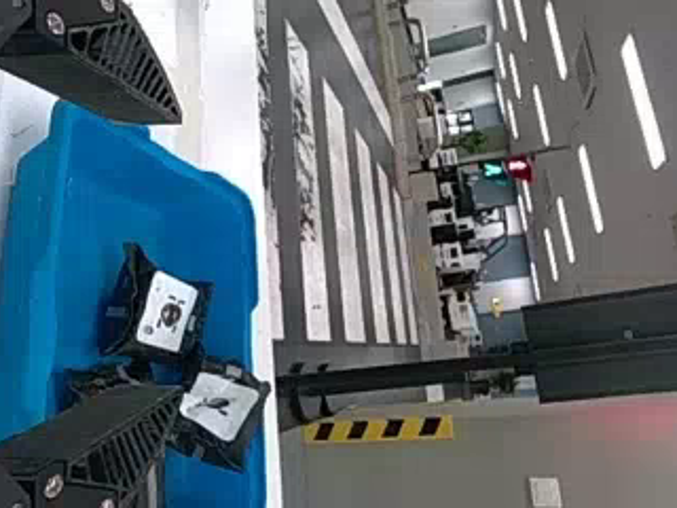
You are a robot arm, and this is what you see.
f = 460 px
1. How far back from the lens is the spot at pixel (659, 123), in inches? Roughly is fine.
152 inches.
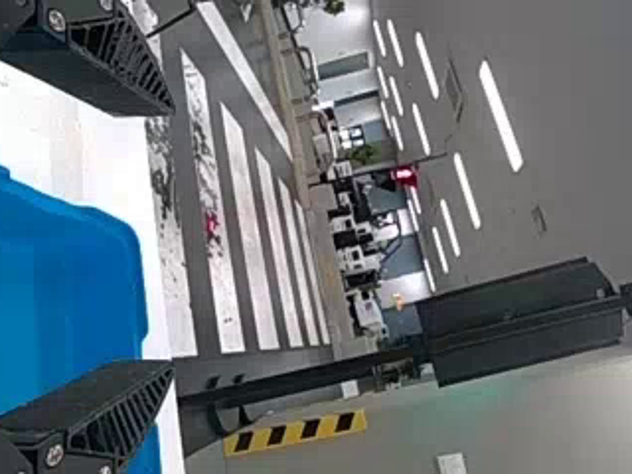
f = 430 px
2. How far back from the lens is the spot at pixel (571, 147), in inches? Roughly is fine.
129 inches.
